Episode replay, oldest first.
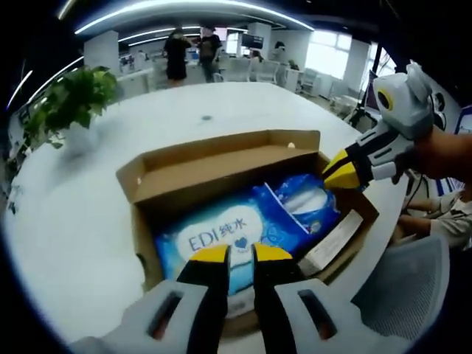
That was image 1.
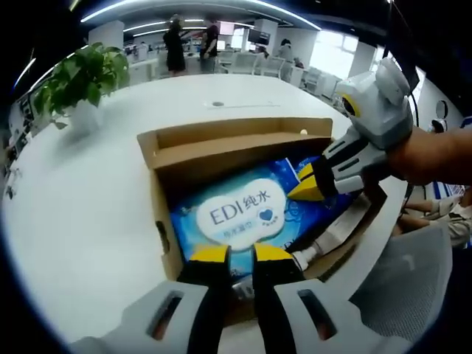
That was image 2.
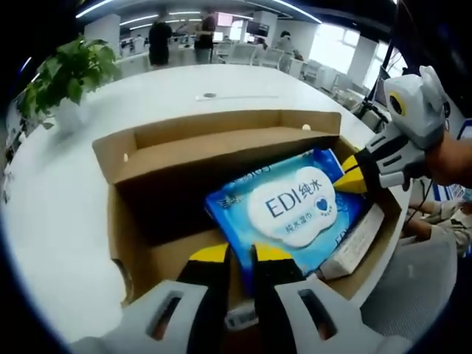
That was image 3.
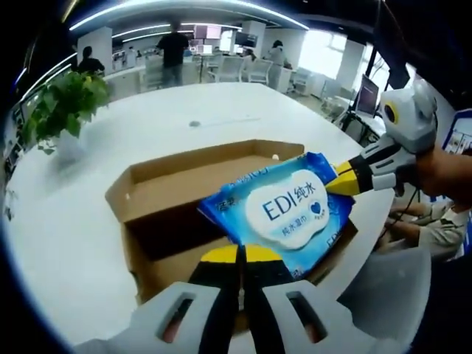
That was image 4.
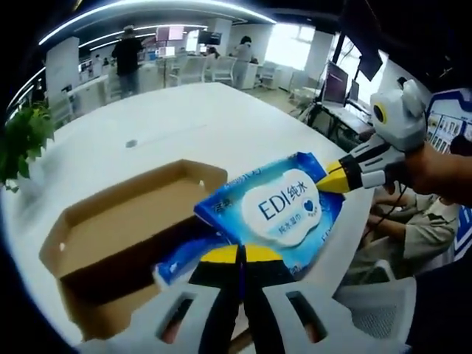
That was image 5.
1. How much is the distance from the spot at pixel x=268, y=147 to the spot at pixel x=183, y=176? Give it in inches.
10.6 inches
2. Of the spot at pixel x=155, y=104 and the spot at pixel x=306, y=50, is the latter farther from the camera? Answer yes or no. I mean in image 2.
yes
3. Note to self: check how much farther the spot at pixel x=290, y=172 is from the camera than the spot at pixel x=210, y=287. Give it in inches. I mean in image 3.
4.2 inches
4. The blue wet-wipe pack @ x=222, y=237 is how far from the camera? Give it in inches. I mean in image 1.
6.9 inches
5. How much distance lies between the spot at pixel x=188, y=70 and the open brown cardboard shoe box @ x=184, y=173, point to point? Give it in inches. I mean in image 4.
115.5 inches
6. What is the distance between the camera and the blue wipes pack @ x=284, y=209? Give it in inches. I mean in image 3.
5.6 inches
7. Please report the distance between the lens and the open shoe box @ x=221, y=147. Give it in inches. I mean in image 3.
5.9 inches
